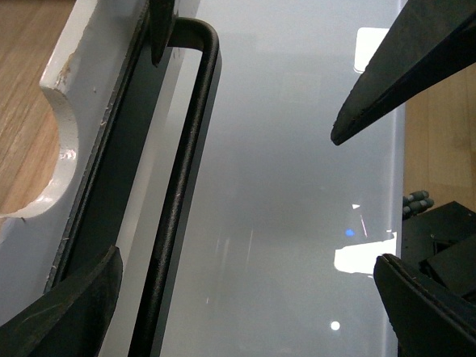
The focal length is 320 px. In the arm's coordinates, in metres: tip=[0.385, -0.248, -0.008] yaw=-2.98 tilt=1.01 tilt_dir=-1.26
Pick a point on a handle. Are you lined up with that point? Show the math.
Handle: at (177, 212)
Spot straight below the gripper: (273, 317)
Offset right in the image ≈ -0.022 m
Offset up in the image ≈ 0.016 m
Image right, in the arm's axes = (cos(yaw), sin(yaw)) = (cos(-2.98), sin(-2.98)) = (-0.987, -0.161)
Image up, in the arm's axes = (-sin(yaw), cos(yaw)) = (0.161, -0.987)
Move = offset right × image right + offset up × image up = -0.022 × (-0.987, -0.161) + 0.016 × (0.161, -0.987) = (0.024, -0.012) m
Target = tip + move = (0.385, -0.248) + (0.024, -0.012) = (0.409, -0.260) m
Distance to move = √(0.024² + (-0.012)²) = 0.027 m
Lined up (within 0.02 m)? 0.027 ≥ 0.02, so no
